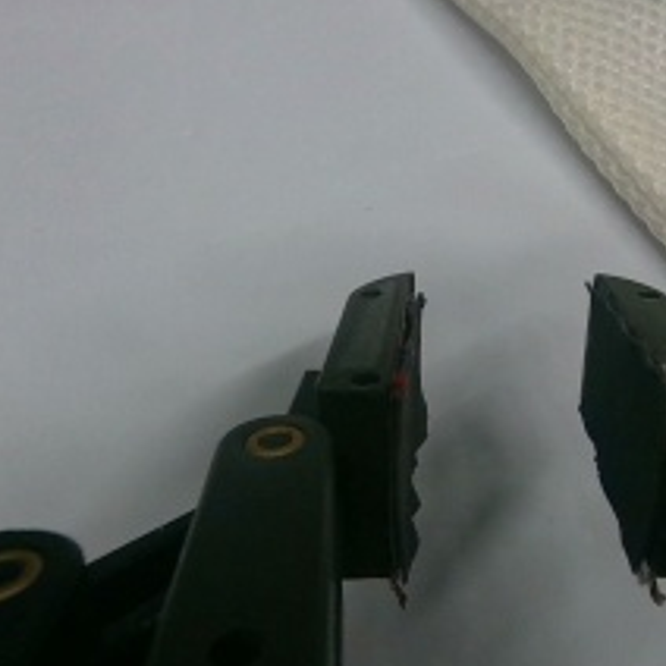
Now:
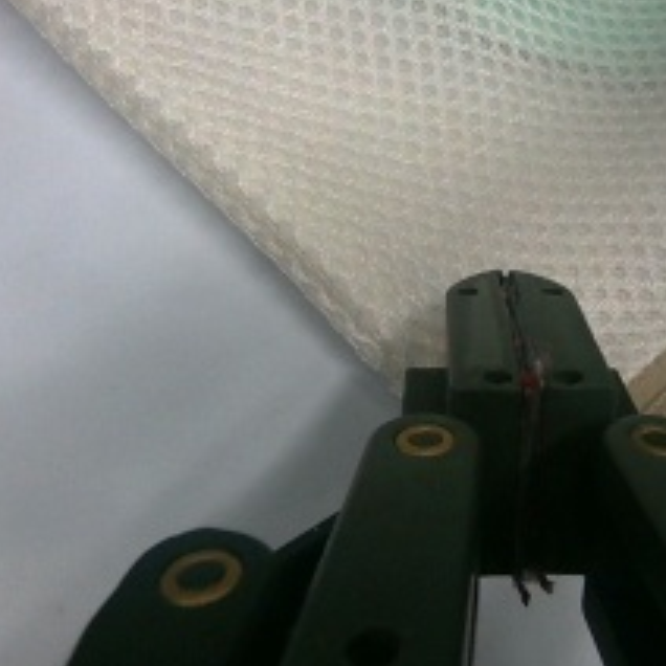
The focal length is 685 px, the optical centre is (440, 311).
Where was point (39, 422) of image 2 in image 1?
[514, 371]
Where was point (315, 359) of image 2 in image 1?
out of view
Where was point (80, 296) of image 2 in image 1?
[545, 286]
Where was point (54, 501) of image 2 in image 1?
[524, 433]
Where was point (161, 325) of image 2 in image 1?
hidden
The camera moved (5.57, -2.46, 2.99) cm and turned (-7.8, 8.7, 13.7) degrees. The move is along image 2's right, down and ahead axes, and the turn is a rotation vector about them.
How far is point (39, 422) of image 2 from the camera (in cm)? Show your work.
Same point in image 1: (514, 371)
Lens distortion: small
With the camera's turn undone = (514, 371) rotated by (7.8, -8.7, -13.7) degrees = (411, 271)
Disparity in x = 411 - 39 = 372 px
Pixels from centre = 411 - 440 = -29 px
Depth = (focal length * move right - pixels from centre * move ahead) / disparity = (685 * 5.57 - (-29) * 2.99) / 372 = (3815.45 - (-86.71)) / 372 = 3902.16 / 372 = 10.5 cm
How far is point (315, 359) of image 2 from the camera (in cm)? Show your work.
Same point in image 1: out of view, so can't triangulate
Estimated depth ≈ 11.3 cm
